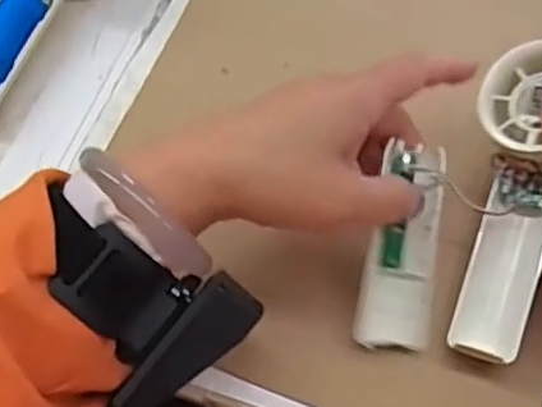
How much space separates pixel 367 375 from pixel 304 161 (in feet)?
0.388

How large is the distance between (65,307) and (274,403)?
12.0 cm

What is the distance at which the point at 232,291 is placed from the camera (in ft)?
1.064

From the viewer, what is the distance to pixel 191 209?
304 mm

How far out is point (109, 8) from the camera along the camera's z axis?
46.1 centimetres

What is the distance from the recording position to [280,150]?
309mm

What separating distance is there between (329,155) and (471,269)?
0.105m

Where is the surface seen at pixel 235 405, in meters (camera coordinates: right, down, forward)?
(-0.017, 0.095, 0.365)

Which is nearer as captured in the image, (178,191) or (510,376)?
(178,191)

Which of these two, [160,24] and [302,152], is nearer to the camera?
[302,152]

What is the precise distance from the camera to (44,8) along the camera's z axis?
43.4 centimetres

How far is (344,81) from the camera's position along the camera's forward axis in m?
0.320

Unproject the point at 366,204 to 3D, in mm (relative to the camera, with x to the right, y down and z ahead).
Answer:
(40, 0, 325)

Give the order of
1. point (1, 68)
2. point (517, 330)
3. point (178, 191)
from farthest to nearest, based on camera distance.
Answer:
point (1, 68) > point (517, 330) > point (178, 191)

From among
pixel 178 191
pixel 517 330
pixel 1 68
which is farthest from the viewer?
pixel 1 68

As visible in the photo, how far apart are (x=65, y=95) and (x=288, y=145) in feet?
0.591

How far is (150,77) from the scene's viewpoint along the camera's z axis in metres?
0.443

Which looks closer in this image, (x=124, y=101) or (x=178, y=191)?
(x=178, y=191)

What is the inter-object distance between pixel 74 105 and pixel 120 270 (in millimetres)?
167

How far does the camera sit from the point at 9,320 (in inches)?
11.06

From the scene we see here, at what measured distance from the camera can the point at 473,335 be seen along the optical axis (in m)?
0.364

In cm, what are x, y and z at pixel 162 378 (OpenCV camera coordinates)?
(-4.5, 7.3, 32.5)

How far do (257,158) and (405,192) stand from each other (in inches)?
2.98
